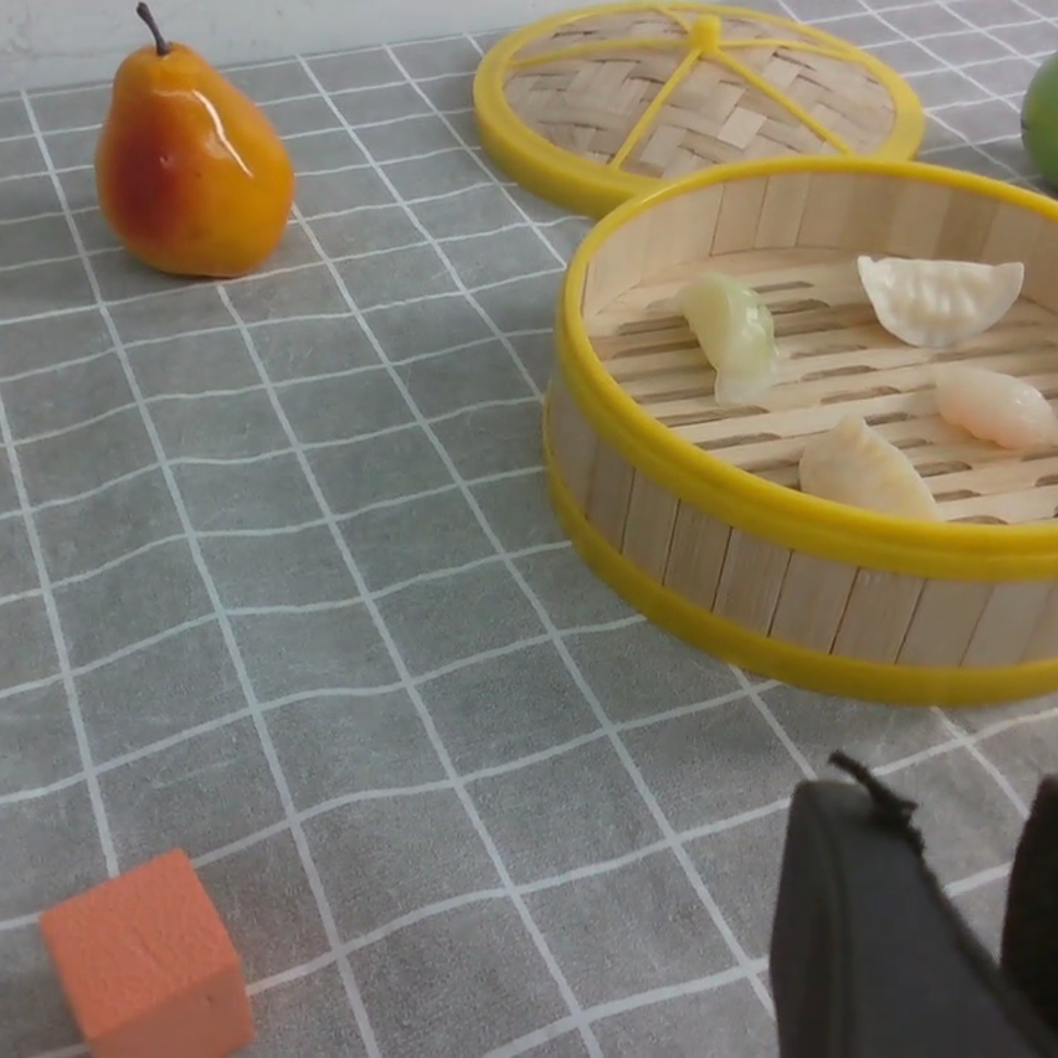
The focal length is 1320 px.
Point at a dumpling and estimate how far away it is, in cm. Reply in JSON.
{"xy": [939, 299], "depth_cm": 47.5}
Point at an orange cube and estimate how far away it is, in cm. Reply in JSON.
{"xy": [137, 938], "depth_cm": 29.6}
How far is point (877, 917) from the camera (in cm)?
9.2
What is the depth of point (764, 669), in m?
0.400
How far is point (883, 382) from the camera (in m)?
0.465
